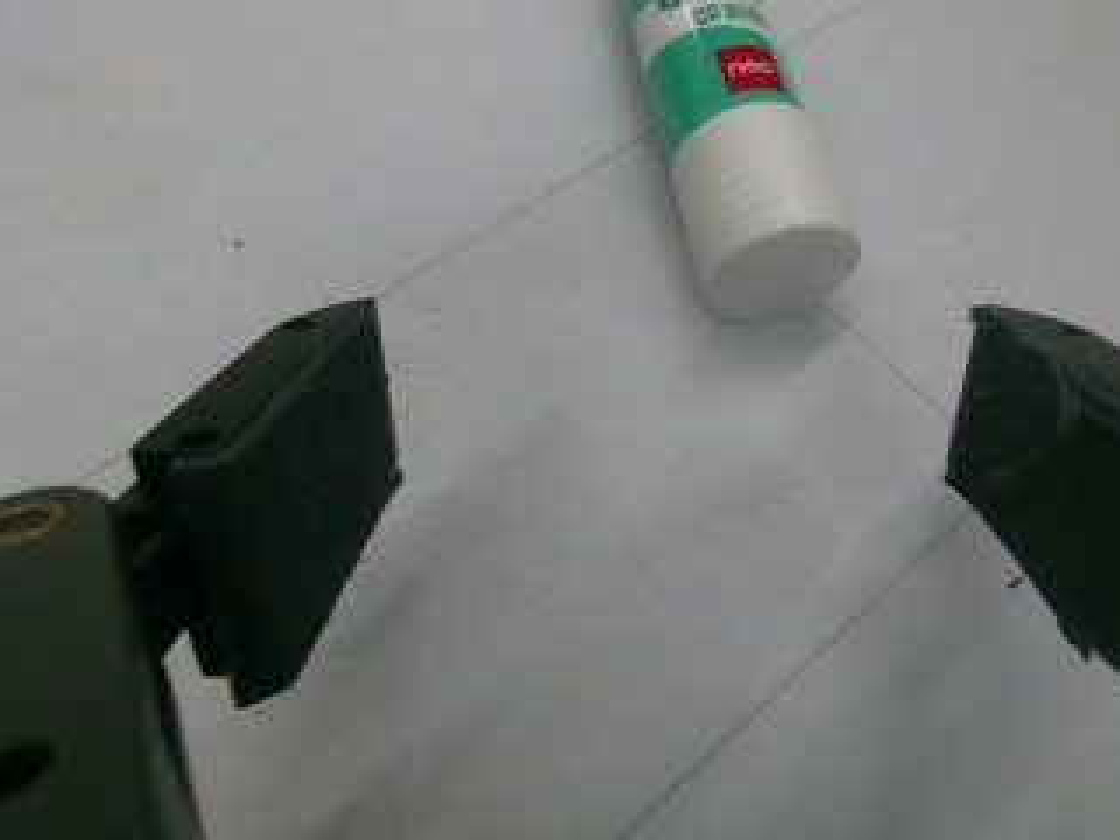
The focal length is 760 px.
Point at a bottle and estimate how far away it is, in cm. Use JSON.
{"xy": [764, 211], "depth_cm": 11.3}
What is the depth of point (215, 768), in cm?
10.1
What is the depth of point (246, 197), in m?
0.144
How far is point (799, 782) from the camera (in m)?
0.100
